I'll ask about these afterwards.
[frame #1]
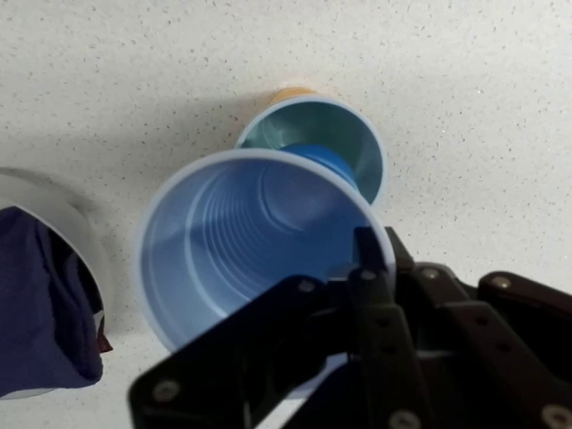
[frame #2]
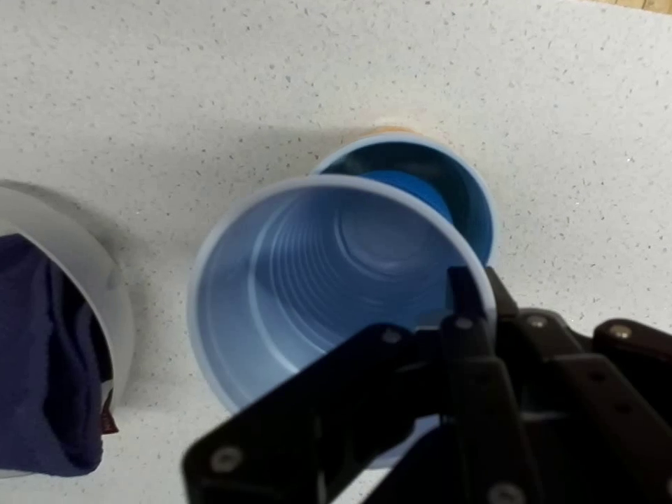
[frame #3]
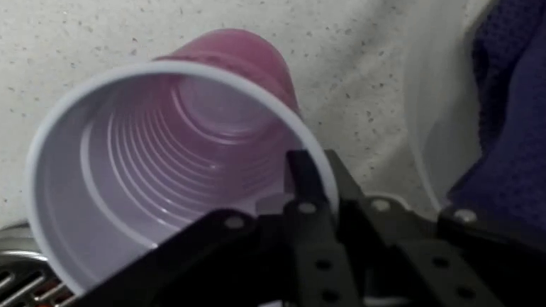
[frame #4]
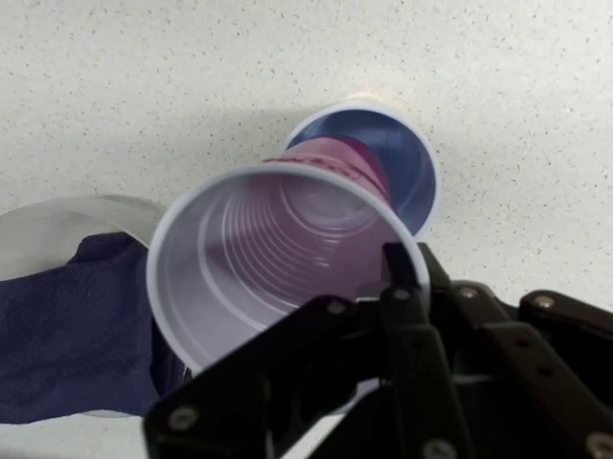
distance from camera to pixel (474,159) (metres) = 0.370
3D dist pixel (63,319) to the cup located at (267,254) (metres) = 0.258
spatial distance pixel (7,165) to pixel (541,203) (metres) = 0.469
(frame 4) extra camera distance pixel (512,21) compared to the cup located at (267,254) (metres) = 0.106
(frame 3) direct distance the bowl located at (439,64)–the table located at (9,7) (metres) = 0.230
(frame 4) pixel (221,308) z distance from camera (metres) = 0.195
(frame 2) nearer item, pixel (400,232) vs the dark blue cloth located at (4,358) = pixel (400,232)
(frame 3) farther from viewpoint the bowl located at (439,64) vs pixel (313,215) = bowl located at (439,64)
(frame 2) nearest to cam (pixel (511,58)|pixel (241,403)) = pixel (241,403)
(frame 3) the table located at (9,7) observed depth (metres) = 0.263
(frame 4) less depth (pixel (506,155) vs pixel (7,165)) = pixel (506,155)
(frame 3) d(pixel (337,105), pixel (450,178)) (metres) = 0.078
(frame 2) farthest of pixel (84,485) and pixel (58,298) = pixel (84,485)
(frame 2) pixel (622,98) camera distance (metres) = 0.309
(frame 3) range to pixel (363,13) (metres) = 0.271
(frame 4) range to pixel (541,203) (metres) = 0.374
